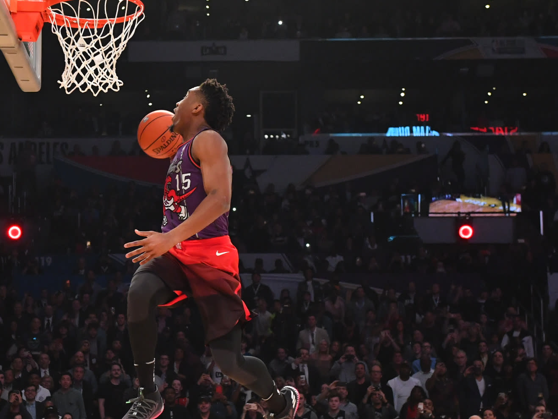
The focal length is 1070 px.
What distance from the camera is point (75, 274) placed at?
20.8 m

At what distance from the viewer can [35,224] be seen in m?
23.0

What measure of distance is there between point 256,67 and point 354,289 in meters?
12.2

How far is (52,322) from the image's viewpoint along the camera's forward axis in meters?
18.8

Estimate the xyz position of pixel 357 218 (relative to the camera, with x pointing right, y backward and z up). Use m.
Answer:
(1.68, -23.07, -0.19)

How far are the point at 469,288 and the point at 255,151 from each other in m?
7.32

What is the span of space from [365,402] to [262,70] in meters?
16.9

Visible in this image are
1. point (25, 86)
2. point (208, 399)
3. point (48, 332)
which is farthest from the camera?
point (48, 332)

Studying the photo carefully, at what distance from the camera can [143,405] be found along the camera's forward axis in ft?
20.4

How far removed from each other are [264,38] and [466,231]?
927 centimetres

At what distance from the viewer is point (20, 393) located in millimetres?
15143

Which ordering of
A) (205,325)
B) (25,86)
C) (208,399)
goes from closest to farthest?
(205,325) → (25,86) → (208,399)

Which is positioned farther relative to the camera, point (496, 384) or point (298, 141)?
point (298, 141)

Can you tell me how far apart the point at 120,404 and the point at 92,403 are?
476mm

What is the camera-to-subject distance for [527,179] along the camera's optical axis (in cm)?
2499

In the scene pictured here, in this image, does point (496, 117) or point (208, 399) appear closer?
point (208, 399)

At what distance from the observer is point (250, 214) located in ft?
76.3

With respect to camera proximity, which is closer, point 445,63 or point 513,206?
point 513,206

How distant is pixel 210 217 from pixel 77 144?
20680 millimetres

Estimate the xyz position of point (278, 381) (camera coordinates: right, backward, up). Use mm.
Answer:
(-4, -8055, -1297)

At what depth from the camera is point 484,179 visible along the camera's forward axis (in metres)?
25.5

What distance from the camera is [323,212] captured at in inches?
936

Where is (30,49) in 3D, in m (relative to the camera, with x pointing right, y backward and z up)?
(-1.76, -7.48, 1.13)
